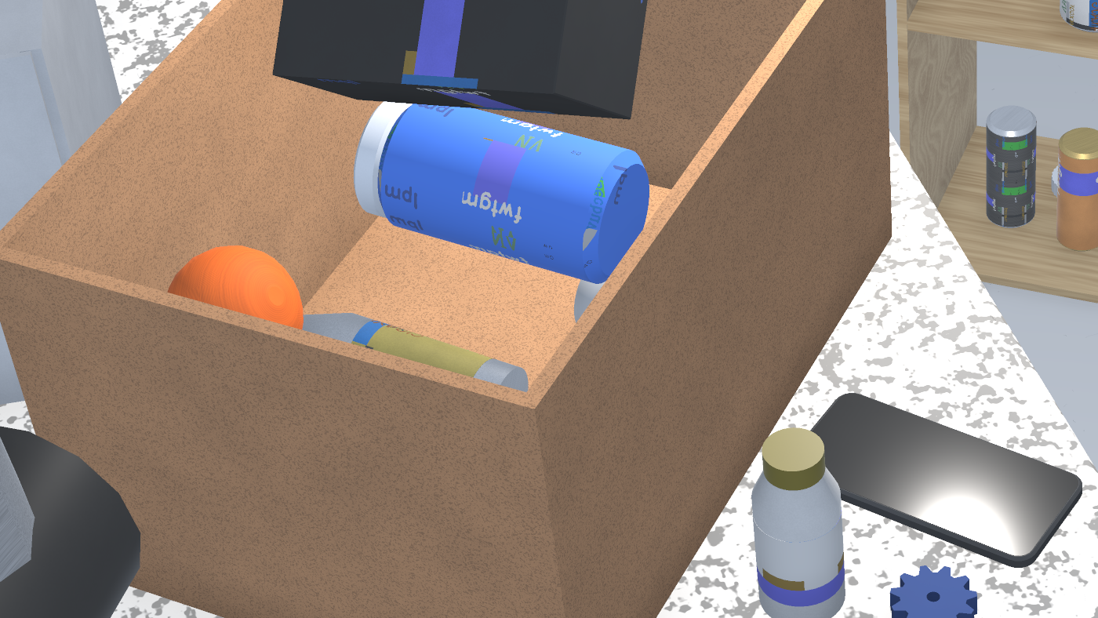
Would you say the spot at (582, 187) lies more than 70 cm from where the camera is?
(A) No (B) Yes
(B)
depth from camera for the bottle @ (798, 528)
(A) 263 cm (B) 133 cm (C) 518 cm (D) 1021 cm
(B)
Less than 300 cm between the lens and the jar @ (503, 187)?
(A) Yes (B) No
(A)
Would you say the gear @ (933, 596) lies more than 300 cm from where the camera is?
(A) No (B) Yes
(A)
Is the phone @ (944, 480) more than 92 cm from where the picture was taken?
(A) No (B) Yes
(B)
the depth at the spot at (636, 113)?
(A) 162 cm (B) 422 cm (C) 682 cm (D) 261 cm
(A)
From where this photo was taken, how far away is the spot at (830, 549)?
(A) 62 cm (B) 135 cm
(B)
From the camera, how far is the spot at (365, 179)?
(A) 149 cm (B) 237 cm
(A)
